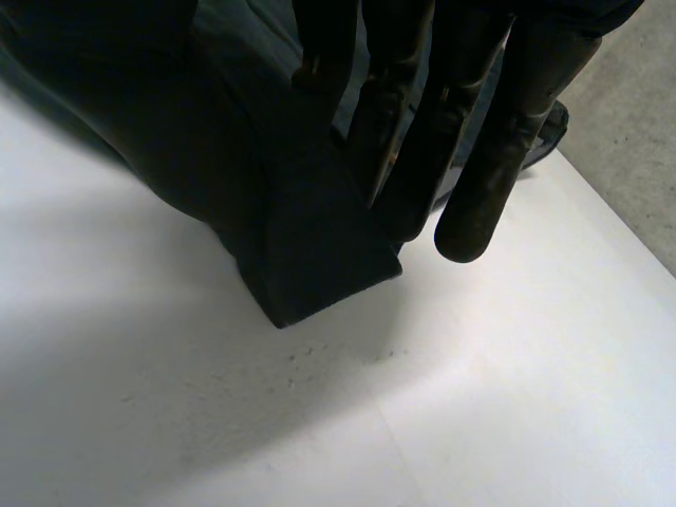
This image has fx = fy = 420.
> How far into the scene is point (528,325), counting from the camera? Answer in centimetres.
The depth is 30.8 centimetres.
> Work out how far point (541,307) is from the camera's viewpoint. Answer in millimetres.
Maybe 327 millimetres.
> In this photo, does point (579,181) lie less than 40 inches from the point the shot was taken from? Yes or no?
Yes
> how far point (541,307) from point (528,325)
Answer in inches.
It comes to 1.2 inches.
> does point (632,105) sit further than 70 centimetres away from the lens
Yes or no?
No
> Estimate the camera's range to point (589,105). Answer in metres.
Looks like 0.555 metres.
